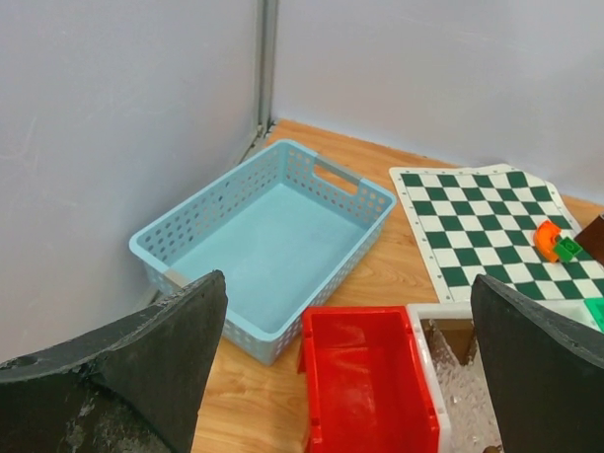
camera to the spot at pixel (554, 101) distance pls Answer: approximately 70.8 centimeters
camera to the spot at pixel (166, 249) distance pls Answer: approximately 55.7 centimeters
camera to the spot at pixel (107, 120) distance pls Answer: approximately 42.4 centimeters
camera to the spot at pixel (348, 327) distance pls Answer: approximately 48.3 centimeters
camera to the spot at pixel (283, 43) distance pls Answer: approximately 78.3 centimeters
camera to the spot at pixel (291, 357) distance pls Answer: approximately 50.7 centimeters
